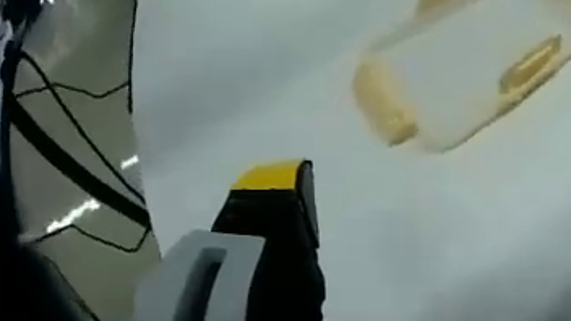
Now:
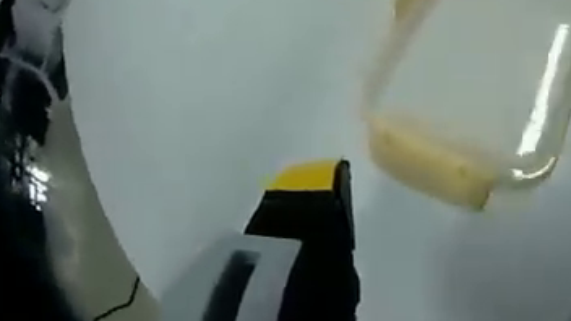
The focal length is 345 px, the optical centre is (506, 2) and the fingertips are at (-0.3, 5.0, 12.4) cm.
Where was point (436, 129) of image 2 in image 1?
[400, 85]
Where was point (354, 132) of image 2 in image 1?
[350, 63]
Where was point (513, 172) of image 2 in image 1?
[430, 135]
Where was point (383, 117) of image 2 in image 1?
[373, 60]
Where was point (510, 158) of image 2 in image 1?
[432, 125]
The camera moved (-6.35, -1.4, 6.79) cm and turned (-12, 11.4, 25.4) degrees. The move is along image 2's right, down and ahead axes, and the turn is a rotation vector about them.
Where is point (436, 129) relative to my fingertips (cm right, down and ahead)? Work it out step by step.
In image 1: (400, 85)
Lens distortion: small
With the camera's turn undone = (400, 85) rotated by (12, -11.4, -25.4) degrees = (361, 70)
Disparity in x = 361 - 436 = -75 px
Pixels from centre = 361 - 506 = -145 px
Depth = (focal length · move right - pixels from centre · move ahead) / disparity = (345 · (-6.35) - (-145) · 6.79) / (-75) = (-2190.75 - (-984.55)) / (-75) = -1206.2 / (-75) = 16.1 cm
Right of the camera ≈ -3.5 cm
Down from the camera ≈ 6.3 cm
From the fingertips = (right, down, depth) - fingertips = (-3.5, 6.3, 16.1) - (-0.3, 5.0, 12.4) = (-3.2, 1.3, 3.7) cm
Between the fingers? no
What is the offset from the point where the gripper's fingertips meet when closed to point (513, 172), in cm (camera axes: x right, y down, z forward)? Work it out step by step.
In image 1: (430, 135)
Lens distortion: large, but it has little effect on this depth
With the camera's turn undone = (430, 135) rotated by (12, -11.4, -25.4) degrees = (413, 97)
Disparity in x = 413 - 513 = -100 px
Pixels from centre = 413 - 506 = -93 px
Depth = (focal length · move right - pixels from centre · move ahead) / disparity = (345 · (-6.35) - (-93) · 6.79) / (-100) = (-2190.75 - (-631.47)) / (-100) = -1559.28 / (-100) = 15.6 cm
Right of the camera ≈ 0.3 cm
Down from the camera ≈ 8.5 cm
From the fingertips = (right, down, depth) - fingertips = (0.3, 8.5, 15.6) - (-0.3, 5.0, 12.4) = (0.6, 3.5, 3.2) cm
Between the fingers? no
